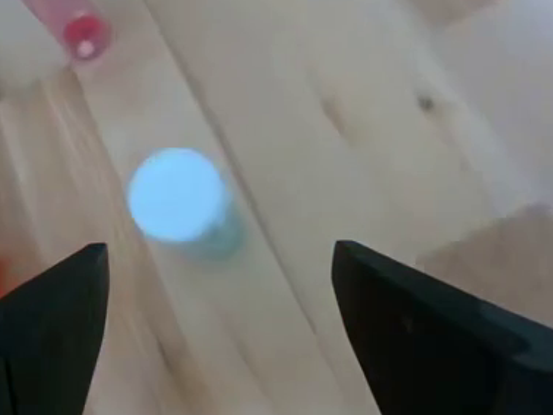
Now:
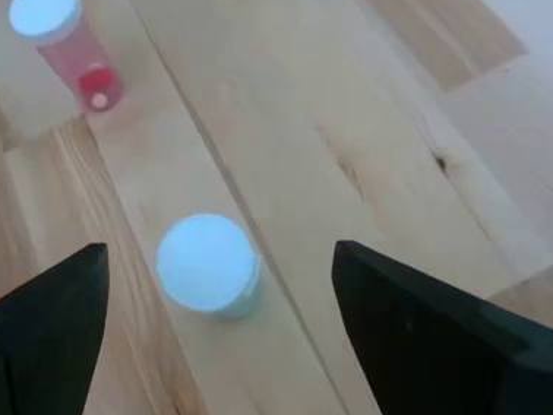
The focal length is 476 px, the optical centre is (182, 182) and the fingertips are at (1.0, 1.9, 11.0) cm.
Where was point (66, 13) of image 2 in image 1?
out of view
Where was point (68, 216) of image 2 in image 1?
[55, 166]
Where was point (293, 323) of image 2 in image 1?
[271, 262]
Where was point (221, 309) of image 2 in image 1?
[201, 249]
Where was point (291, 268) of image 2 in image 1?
[269, 208]
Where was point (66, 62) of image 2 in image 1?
[47, 6]
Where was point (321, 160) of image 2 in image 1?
[305, 105]
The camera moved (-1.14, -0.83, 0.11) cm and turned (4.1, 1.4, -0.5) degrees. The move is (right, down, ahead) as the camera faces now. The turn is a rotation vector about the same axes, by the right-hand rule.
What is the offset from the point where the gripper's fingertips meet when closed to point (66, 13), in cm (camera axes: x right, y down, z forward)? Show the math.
Same point in image 1: out of view, so can't triangulate
Depth by eye: about 16.9 cm
Right of the camera = (x - centre x) * depth / focal length = (66 - 182) * 16.9 / 476 = -4.1 cm
Down from the camera = (y - centre y) * depth / focal length = (13 - 182) * 16.9 / 476 = -6.0 cm
Offset = (right, down, depth) - fingertips = (-4.1, -6.0, 16.9) - (1.0, 1.9, 11.0) = (-5.1, -7.9, 5.9) cm
Between the fingers? no
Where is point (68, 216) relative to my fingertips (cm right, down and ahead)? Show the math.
Same point in image 1: (55, 166)
Lens distortion: small
Corrected for the turn = (55, 166) rotated by (-4.1, -1.4, 0.5) degrees = (42, 199)
Disparity in x = 42 - 68 = -26 px
Pixels from centre = 42 - 182 = -140 px
Depth = (focal length * move right - pixels from centre * move ahead) / disparity = (476 * (-1.14) - (-140) * 0.11) / (-26) = (-542.64 - (-15.4)) / (-26) = -527.24 / (-26) = 20.3 cm
Right of the camera = (x - centre x) * depth / focal length = (68 - 182) * 20.3 / 476 = -4.9 cm
Down from the camera = (y - centre y) * depth / focal length = (216 - 182) * 20.3 / 476 = 1.5 cm
Offset = (right, down, depth) - fingertips = (-4.9, 1.5, 20.3) - (1.0, 1.9, 11.0) = (-5.9, -0.4, 9.3) cm
Between the fingers? no
